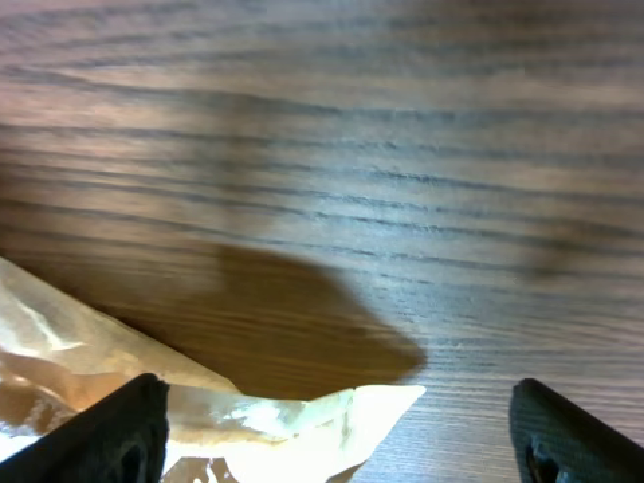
Estimate how far from the lens point <456, 138> is. Tell me briefly.
About 8.4cm from the camera.
Where along the depth axis is point <243, 290>, counting from the camera? Answer in a sentence.
The depth is 12.4cm.
If I'm looking through this camera, how far away is point <604, 379>? Tell me briefly.
Around 11.9cm.
From where the camera is, is point <474, 302> the more distant one compared to point <260, 24>?
Yes.
